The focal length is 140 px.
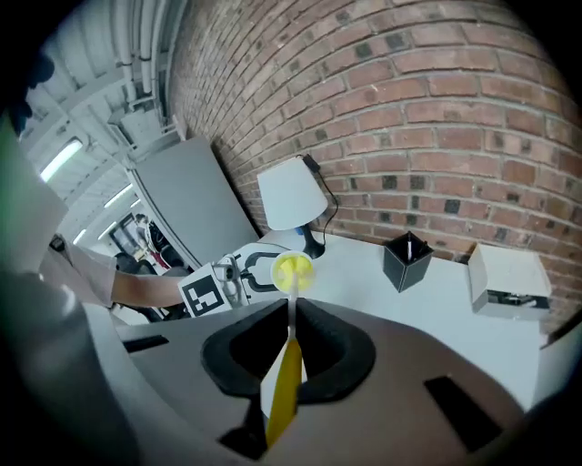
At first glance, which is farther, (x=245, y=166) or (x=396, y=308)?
(x=245, y=166)

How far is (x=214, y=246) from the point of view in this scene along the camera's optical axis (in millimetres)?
905

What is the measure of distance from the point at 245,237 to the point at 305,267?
0.944m

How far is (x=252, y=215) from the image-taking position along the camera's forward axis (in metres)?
1.158

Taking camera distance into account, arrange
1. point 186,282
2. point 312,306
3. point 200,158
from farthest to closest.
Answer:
point 200,158 → point 186,282 → point 312,306

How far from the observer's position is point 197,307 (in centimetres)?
16.8

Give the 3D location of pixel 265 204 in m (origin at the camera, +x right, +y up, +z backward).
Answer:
(-0.089, 0.085, -0.425)

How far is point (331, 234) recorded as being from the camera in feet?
2.061

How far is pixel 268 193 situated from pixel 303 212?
0.368 feet

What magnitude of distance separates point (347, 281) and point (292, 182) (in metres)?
0.339

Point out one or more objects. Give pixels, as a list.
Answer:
- brush (284, 391)

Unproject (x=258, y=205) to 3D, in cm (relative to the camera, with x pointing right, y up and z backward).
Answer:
(-24.7, 18.6, -96.1)

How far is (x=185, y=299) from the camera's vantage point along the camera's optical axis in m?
0.165

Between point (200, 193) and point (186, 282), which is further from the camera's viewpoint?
point (200, 193)

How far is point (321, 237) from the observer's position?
0.631 meters

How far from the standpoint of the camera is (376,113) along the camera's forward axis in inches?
9.58

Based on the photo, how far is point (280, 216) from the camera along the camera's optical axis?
1.280 feet

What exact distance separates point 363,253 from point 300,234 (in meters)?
0.331
